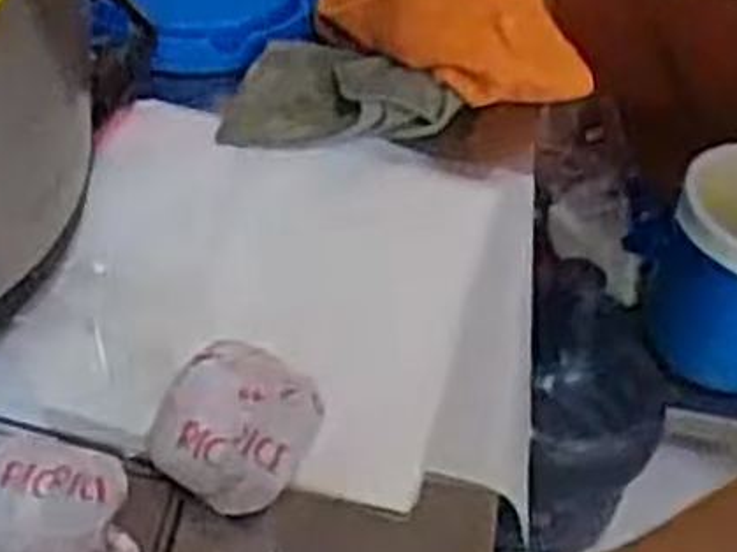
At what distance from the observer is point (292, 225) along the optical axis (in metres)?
0.864

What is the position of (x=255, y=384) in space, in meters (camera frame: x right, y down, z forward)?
(-0.058, 0.055, 0.696)

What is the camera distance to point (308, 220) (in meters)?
0.869

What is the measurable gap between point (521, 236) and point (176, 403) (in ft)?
1.063

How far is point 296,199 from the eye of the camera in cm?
87.3

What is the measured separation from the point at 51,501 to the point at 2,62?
0.276 m

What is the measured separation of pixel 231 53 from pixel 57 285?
0.265m

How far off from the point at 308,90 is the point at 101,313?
9.95 inches

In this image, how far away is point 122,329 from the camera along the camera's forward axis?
2.522 ft

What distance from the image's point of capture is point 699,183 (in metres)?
1.599

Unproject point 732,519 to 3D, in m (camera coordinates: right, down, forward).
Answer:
(0.121, 0.081, 0.470)

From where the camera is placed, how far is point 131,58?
0.906m

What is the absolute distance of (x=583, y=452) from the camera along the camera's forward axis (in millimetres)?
1432

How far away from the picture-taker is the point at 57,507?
2.067 feet

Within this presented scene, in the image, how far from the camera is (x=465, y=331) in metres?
0.870

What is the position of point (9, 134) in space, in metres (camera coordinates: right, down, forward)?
(-0.205, -0.081, 0.754)

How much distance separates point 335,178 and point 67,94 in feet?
0.601
